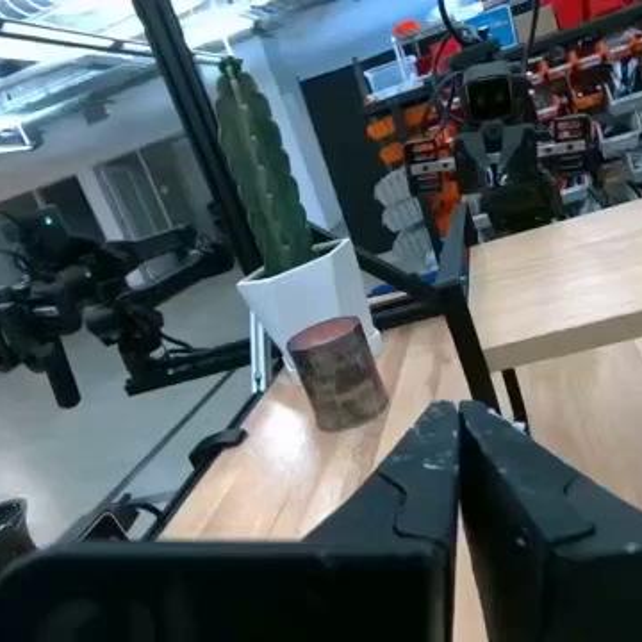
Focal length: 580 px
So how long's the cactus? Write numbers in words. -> twenty-four centimetres
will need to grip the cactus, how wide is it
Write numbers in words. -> six centimetres
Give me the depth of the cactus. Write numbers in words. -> sixty-three centimetres
